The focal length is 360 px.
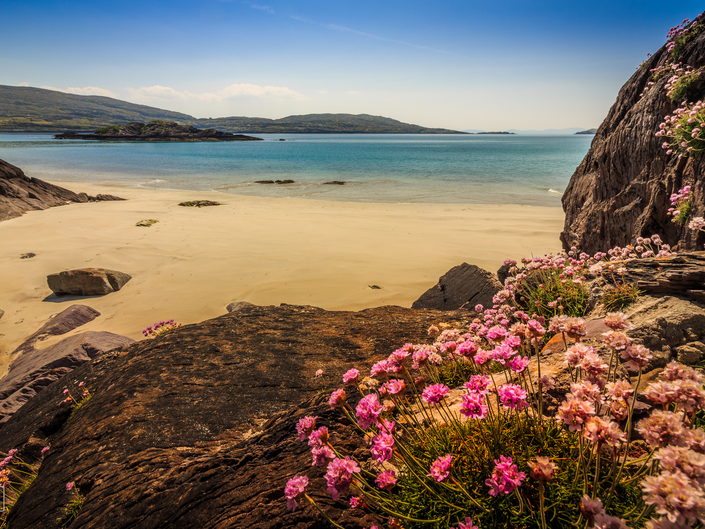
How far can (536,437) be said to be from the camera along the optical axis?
210 cm

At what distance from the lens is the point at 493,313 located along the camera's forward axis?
4.48m

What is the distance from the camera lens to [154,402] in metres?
3.44

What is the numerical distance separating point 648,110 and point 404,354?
28.5 feet

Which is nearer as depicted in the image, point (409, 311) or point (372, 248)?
point (409, 311)

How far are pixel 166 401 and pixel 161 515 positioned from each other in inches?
59.9

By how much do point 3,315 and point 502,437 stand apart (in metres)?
10.3

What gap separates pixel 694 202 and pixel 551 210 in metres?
16.6

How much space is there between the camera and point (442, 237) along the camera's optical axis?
13668 mm

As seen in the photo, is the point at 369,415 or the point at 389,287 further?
the point at 389,287

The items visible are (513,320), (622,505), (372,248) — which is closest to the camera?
(622,505)

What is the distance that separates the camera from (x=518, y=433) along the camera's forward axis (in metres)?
2.11

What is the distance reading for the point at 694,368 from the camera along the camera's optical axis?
2764 mm

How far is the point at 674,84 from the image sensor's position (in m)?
6.91

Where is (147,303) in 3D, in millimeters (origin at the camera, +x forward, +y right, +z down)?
(8360, -4881, 932)

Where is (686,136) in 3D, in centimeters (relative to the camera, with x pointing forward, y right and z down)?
(611, 546, -210)

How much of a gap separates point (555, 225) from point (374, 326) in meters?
13.8

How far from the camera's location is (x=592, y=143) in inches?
402

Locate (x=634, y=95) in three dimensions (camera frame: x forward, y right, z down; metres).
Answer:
(8.72, 6.63, -3.99)

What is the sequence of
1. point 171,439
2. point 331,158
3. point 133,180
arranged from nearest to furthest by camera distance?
point 171,439 < point 133,180 < point 331,158

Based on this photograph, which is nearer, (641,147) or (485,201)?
(641,147)

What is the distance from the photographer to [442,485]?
1.87 metres

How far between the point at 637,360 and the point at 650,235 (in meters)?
6.60
